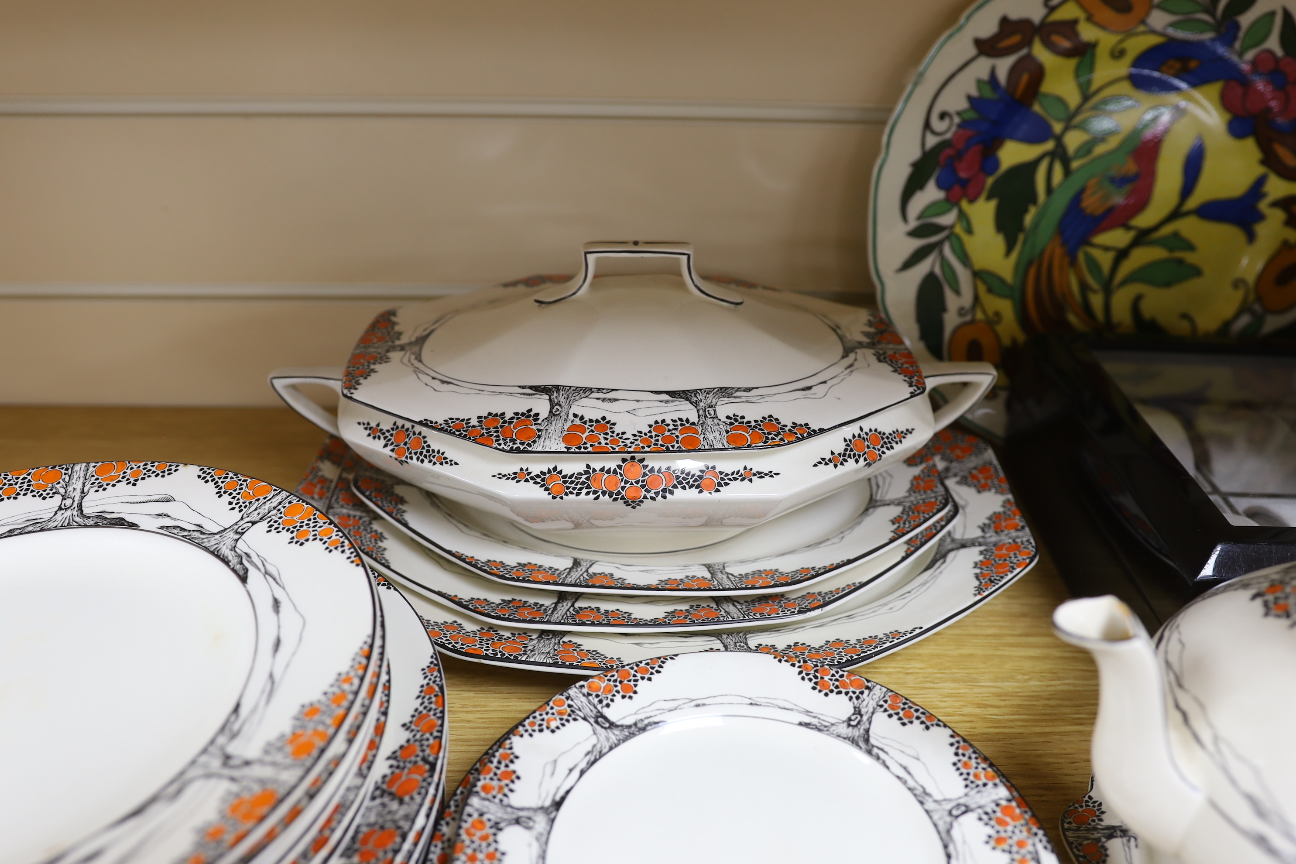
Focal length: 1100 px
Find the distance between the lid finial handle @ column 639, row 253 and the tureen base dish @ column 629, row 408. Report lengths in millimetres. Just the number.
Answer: 76
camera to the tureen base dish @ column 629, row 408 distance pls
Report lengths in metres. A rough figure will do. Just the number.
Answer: 0.42
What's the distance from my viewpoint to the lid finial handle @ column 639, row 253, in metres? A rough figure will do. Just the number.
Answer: 0.46
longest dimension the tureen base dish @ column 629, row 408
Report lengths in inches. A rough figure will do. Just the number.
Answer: 11
